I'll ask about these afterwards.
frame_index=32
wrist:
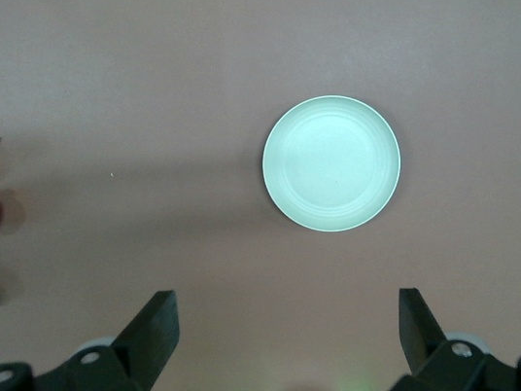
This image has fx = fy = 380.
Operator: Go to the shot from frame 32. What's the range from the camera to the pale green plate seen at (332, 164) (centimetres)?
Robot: 62.7 cm.
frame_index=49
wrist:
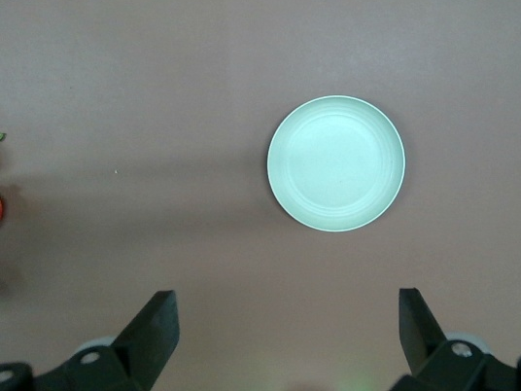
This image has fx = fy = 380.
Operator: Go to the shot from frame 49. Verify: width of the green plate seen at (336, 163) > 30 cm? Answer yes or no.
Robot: No.
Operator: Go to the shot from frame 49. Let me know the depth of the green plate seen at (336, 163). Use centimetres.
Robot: 62.7 cm.
